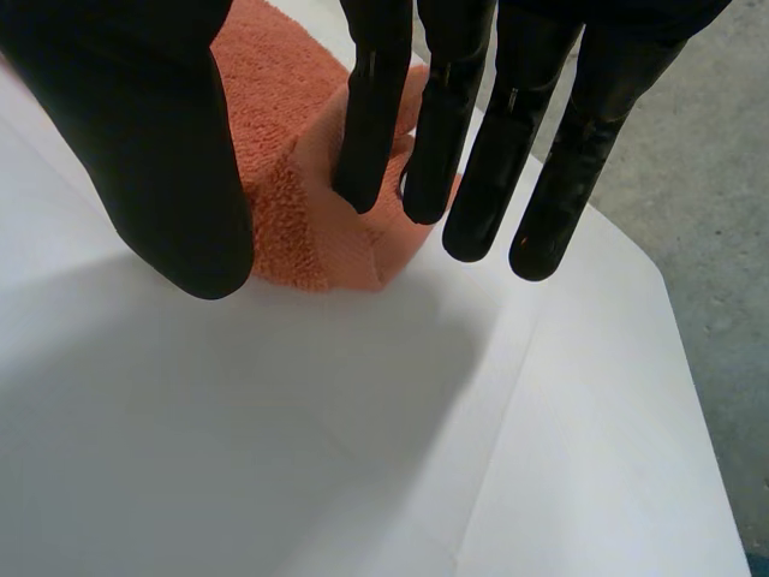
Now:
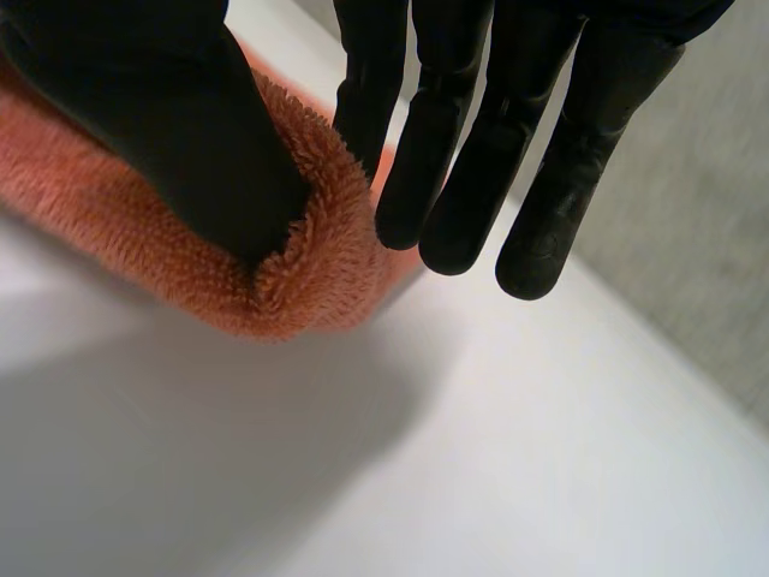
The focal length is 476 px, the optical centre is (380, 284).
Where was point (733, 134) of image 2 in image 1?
out of view
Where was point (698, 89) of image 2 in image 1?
out of view
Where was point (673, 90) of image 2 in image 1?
out of view
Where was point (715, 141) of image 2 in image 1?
out of view
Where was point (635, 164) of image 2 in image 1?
out of view
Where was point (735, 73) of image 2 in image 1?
out of view
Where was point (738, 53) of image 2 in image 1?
out of view
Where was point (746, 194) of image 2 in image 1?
out of view
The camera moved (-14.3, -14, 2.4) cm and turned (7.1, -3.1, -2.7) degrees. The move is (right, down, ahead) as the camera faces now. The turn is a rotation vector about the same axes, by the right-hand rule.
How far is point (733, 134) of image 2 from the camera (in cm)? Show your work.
Same point in image 1: out of view, so can't triangulate
Estimated depth ~ 50.2 cm
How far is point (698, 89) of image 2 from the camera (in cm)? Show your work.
Same point in image 1: out of view, so can't triangulate
Estimated depth ~ 50.7 cm
